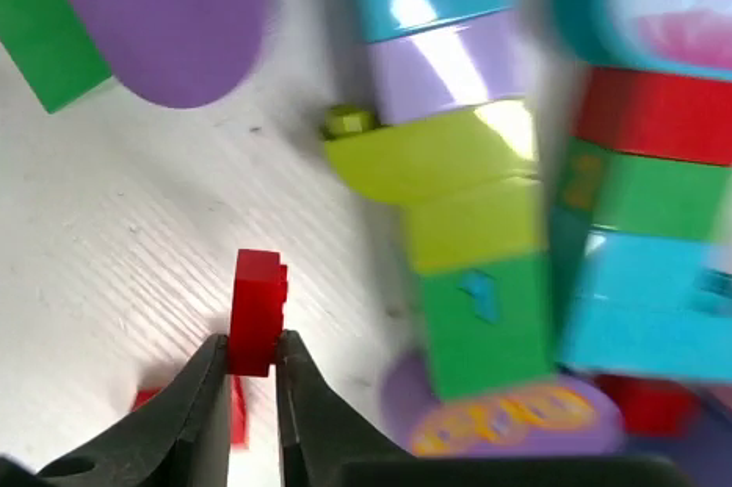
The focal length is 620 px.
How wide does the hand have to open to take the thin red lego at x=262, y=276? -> 11 millimetres wide.
